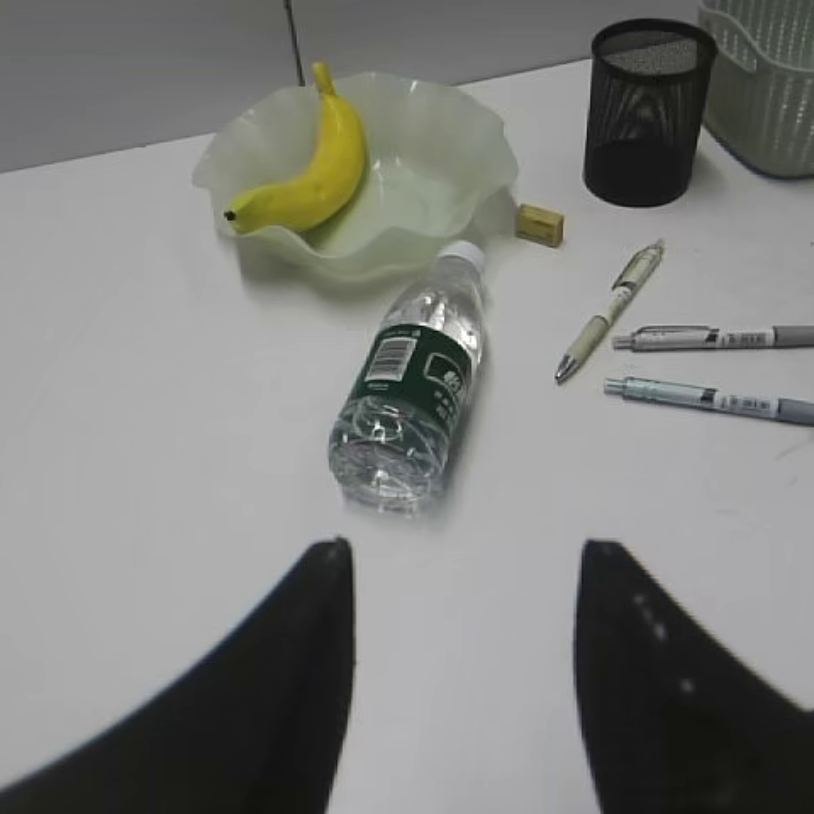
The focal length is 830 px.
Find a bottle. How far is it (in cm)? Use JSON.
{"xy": [409, 382], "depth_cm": 41.7}
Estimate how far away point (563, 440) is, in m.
0.46
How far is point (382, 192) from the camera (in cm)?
62.6
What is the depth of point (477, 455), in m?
0.45
